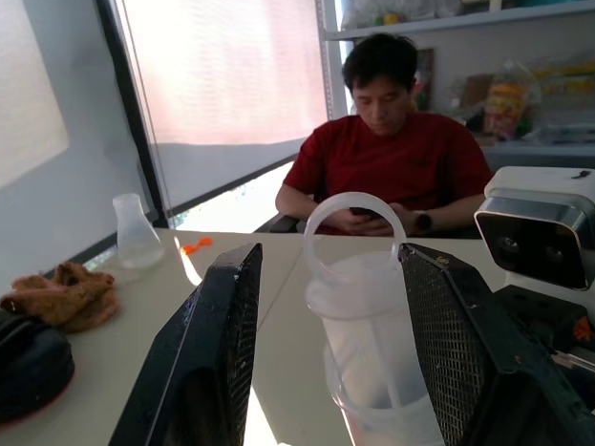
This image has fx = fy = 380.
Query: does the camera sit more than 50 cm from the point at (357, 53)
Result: Yes
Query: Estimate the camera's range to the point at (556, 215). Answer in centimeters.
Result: 14.5 cm
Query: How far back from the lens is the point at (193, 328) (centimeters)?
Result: 6.4 cm
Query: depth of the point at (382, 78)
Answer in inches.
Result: 40.0 in
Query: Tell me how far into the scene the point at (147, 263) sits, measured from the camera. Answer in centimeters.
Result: 71.3 cm
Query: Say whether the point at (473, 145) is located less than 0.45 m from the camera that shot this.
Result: No
